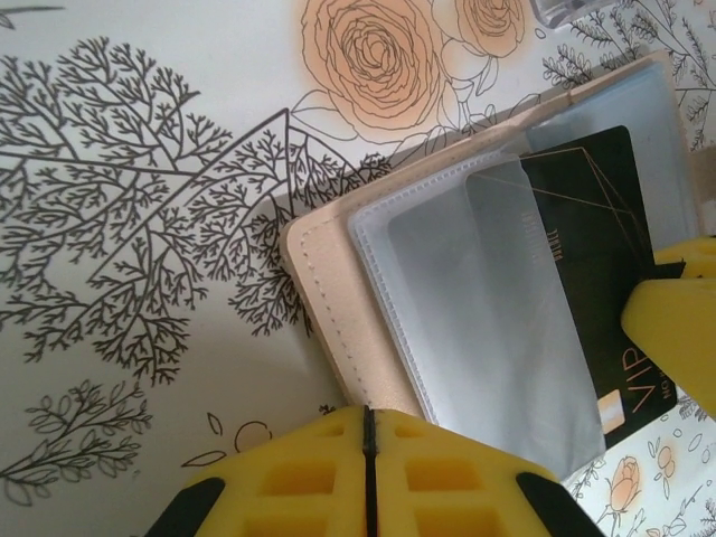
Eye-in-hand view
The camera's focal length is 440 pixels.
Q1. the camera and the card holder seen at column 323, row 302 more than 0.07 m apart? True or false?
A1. True.

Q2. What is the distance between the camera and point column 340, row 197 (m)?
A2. 0.092 m.

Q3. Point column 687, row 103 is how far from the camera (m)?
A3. 0.171 m.

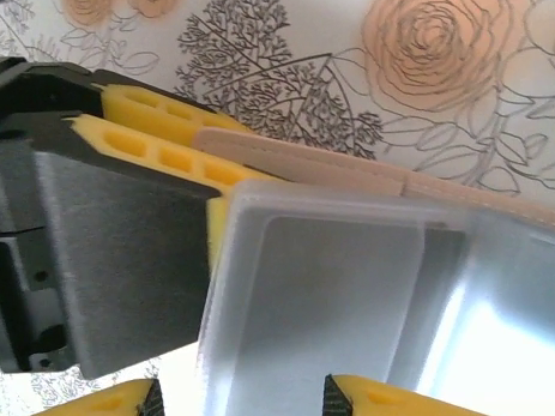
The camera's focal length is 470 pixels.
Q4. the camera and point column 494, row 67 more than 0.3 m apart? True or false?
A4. False.

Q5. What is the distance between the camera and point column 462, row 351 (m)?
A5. 0.129 m.

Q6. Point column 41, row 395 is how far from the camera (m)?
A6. 0.253 m.

